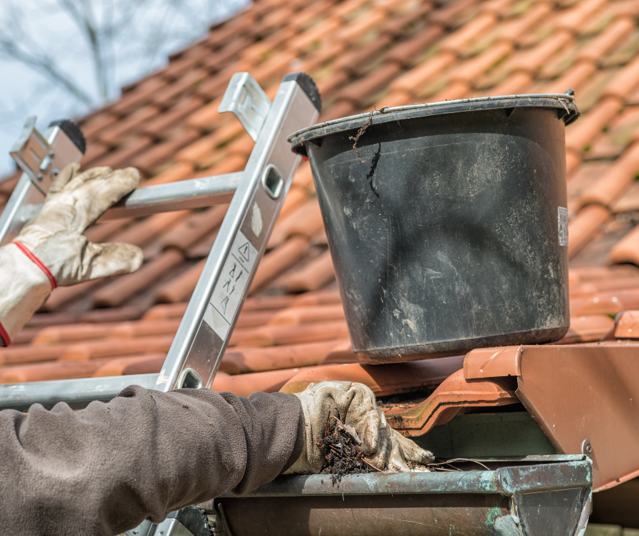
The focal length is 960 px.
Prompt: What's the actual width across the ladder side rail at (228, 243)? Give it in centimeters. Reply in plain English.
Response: The real width of the ladder side rail at (228, 243) is roughly 5.9 centimeters.

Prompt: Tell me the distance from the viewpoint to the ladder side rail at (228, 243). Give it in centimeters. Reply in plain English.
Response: The range from the camera to the ladder side rail at (228, 243) is 116.6 centimeters.

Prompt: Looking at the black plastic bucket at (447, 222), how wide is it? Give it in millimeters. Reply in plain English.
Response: The physical width of the black plastic bucket at (447, 222) comes out to 287 millimeters.

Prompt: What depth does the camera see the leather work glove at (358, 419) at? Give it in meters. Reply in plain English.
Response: The estimated depth of the leather work glove at (358, 419) from the camera is 1.027 meters.

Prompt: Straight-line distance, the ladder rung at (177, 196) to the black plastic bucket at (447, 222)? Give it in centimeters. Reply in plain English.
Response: Taking depth into account, the ladder rung at (177, 196) and the black plastic bucket at (447, 222) are 38.3 centimeters apart.

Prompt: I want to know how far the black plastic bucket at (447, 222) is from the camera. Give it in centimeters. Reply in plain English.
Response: Seen from the camera, the black plastic bucket at (447, 222) lies at a depth of 107.8 centimeters.

